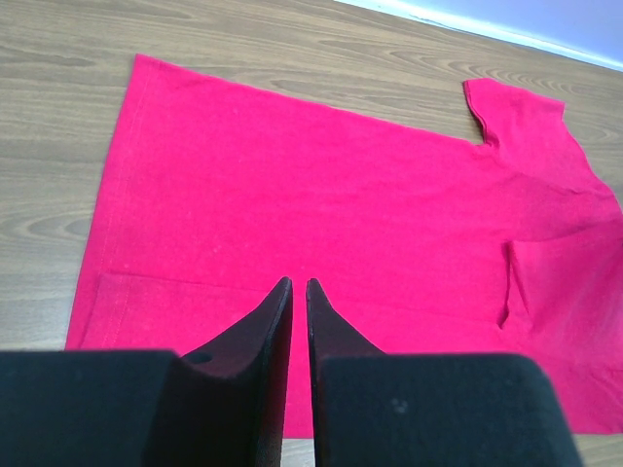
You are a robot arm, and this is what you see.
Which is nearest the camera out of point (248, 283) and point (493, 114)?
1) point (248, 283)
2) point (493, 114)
1)
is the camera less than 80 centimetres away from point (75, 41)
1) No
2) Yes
2)
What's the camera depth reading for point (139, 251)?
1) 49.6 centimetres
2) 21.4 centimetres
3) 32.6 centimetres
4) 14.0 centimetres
3)
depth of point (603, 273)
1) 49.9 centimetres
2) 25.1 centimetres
1)
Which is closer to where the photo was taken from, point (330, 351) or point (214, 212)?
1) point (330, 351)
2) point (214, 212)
1)
